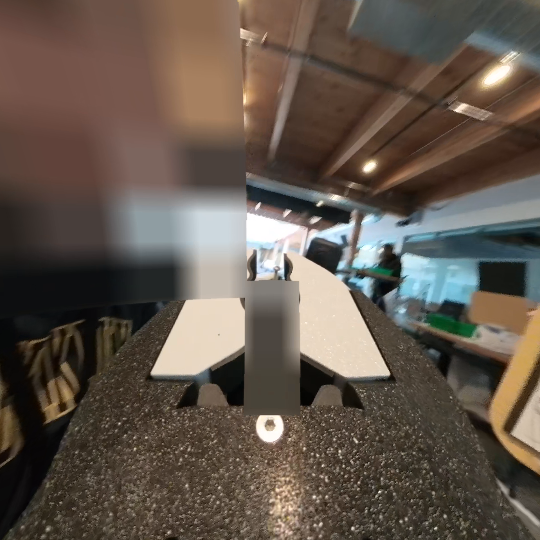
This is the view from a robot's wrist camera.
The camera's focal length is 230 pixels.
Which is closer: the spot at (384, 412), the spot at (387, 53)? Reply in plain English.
It looks like the spot at (384, 412) is nearer.
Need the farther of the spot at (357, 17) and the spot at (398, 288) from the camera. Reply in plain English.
The spot at (398, 288) is deeper.
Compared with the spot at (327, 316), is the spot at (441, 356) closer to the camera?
no
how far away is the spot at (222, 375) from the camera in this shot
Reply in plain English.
Somewhere near 0.07 m.
